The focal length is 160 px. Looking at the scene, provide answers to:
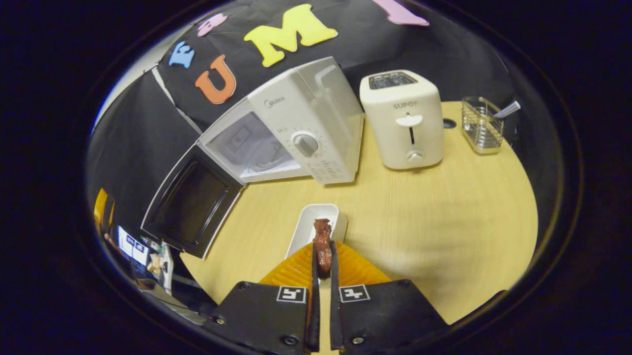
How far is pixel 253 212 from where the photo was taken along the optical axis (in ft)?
1.352

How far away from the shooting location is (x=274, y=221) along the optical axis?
0.352 m

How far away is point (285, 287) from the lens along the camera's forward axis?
63 millimetres

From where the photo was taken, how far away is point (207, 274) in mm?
333

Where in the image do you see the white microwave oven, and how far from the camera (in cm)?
[296, 123], 21.1 cm

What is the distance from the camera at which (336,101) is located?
0.841ft

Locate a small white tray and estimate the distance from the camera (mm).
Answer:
[305, 229], 256 mm

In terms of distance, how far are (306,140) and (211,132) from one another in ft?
0.814

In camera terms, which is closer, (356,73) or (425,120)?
(425,120)

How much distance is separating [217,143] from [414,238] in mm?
582

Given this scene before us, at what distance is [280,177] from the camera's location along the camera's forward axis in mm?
419

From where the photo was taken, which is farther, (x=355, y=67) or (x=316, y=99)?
(x=355, y=67)

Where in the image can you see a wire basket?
[480, 124]

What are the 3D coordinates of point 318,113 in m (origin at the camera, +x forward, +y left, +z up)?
(0.200, -0.003, 0.098)

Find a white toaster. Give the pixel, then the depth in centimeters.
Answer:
(402, 118), 18.4 centimeters

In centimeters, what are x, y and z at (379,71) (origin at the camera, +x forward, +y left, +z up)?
(41.4, -22.3, 43.0)

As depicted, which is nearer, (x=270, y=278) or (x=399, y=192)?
(x=270, y=278)

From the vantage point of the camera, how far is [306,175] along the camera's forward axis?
399 millimetres

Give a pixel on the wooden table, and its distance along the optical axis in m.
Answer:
(420,208), 0.210 m

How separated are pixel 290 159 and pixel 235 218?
0.274 meters

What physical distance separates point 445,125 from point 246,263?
0.631m

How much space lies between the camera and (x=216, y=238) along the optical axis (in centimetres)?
42.5
